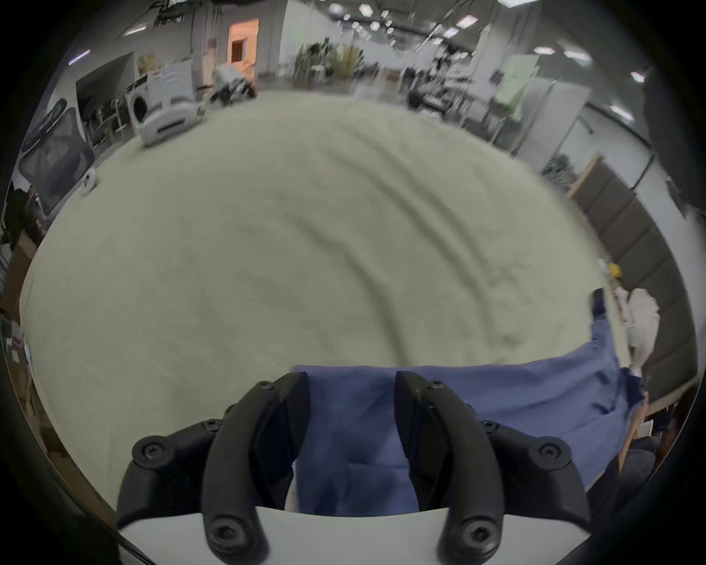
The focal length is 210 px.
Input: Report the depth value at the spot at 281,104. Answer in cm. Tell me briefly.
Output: 44.1 centimeters, roughly.
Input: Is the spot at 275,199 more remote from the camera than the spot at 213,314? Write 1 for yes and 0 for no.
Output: 1
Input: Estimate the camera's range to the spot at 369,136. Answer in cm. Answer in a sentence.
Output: It's roughly 34.6 centimeters from the lens.
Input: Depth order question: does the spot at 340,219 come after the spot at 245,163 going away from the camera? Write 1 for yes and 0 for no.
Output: 0
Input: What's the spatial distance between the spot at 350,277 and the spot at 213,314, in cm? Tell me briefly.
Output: Roughly 11.0 centimeters in a straight line.
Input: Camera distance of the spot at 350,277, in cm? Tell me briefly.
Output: Looks like 16.6 centimeters.
